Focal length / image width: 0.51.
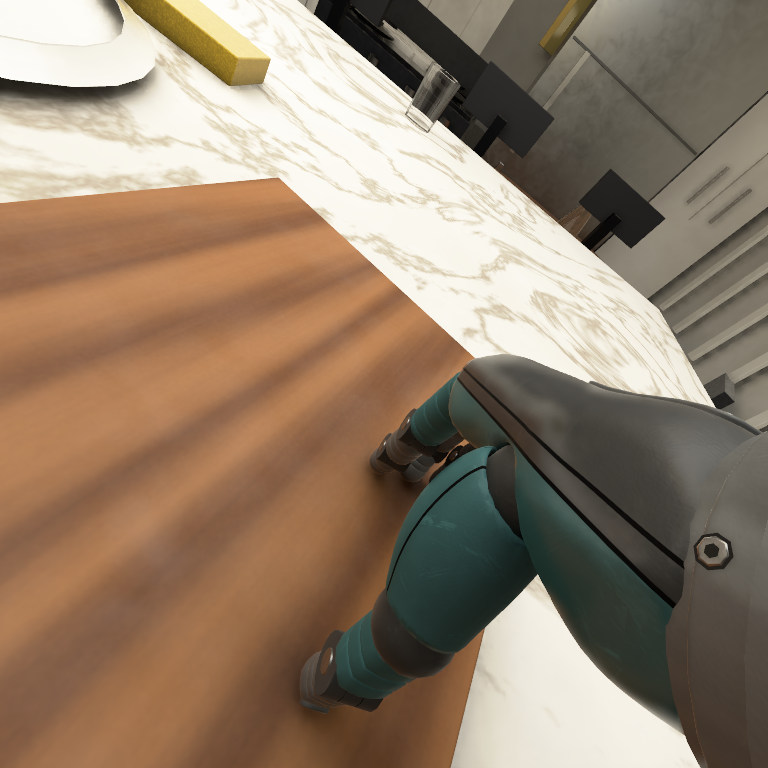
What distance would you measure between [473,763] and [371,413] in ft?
0.535

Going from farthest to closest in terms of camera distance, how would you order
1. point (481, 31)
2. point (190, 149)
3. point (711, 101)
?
point (481, 31) → point (711, 101) → point (190, 149)

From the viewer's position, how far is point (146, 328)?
19.1 cm

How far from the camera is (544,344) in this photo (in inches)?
19.93

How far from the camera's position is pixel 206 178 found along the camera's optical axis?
1.056 ft

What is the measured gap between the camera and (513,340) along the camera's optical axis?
0.461m

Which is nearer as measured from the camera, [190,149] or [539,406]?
[539,406]

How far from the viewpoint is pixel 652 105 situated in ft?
6.560

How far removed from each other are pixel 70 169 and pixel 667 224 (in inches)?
116.55

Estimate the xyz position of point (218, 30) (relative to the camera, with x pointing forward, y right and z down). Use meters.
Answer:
(0.449, -0.181, -0.386)

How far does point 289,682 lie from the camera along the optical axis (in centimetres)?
13.9

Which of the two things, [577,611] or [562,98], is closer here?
[577,611]

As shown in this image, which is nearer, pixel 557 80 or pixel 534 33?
pixel 557 80

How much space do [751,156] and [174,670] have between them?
3096mm

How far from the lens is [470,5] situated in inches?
91.62

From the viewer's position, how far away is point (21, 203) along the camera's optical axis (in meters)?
0.194

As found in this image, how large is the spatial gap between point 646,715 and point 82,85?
54.1 centimetres

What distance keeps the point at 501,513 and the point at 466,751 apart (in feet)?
0.518

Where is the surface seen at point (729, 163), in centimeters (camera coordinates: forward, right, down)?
(218.1, 183.1, -116.8)

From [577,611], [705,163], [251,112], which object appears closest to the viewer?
[577,611]

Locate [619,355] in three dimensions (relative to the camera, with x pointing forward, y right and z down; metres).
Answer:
(0.658, 0.376, -0.046)

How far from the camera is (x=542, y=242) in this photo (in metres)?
0.843

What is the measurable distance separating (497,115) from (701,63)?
4.376 ft
